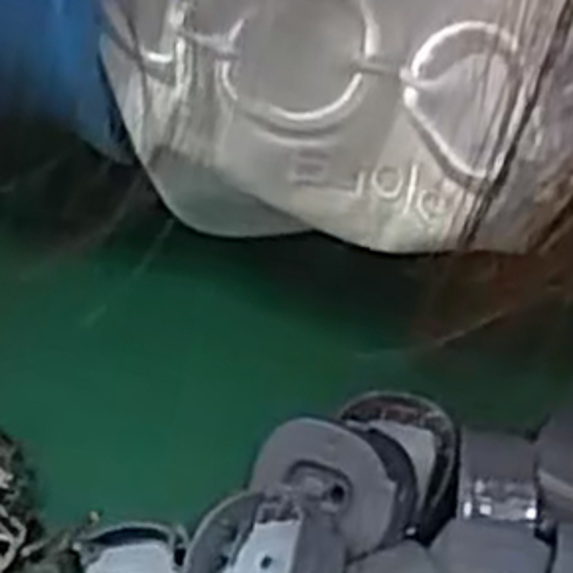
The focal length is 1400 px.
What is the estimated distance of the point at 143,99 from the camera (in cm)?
25.4

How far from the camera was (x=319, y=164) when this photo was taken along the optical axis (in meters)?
0.251

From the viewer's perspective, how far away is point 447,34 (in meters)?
0.229

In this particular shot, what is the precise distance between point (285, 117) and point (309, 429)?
0.057 m

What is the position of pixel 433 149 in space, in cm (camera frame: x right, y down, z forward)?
(2.5, -2.4, 24.1)

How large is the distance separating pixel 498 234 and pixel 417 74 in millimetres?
30

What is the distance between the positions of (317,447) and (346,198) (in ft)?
0.150

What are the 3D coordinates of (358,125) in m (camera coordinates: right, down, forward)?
(0.013, -0.028, 0.245)

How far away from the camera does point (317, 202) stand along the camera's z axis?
25.6cm

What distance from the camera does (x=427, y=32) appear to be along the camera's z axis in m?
0.231

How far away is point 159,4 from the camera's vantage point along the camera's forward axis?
0.770ft

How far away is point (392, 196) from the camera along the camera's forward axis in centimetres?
25.1

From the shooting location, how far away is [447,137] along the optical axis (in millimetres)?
236

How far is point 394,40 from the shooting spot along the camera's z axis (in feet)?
0.770

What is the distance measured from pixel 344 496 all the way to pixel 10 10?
10.6cm

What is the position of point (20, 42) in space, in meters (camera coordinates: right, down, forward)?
(-0.049, -0.045, 0.269)
